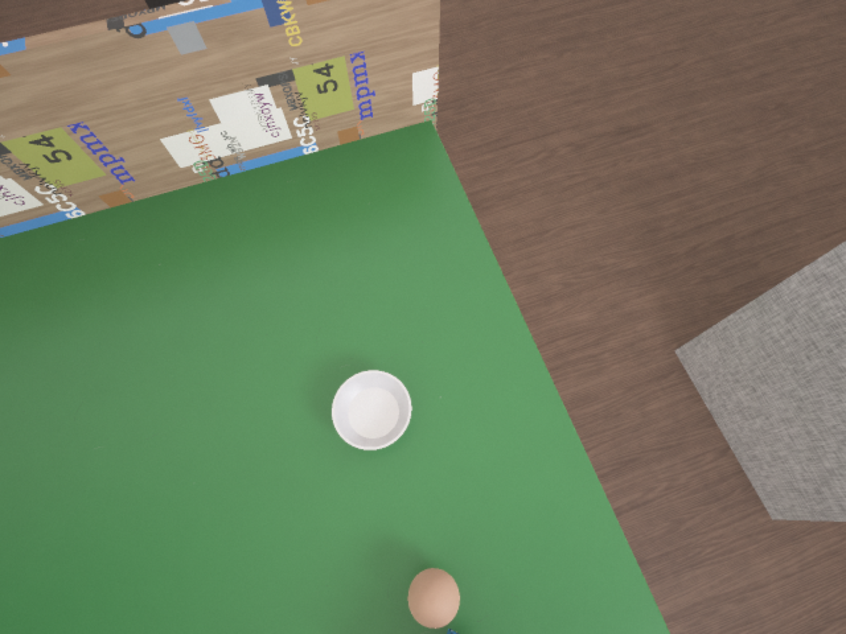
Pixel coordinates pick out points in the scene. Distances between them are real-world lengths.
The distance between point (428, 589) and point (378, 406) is 219mm.
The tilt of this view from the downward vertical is 22 degrees.
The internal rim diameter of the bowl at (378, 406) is 94mm.
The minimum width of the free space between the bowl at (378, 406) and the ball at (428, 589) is 142mm.
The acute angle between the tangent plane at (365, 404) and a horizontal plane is 0 degrees.
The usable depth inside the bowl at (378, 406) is 23mm.
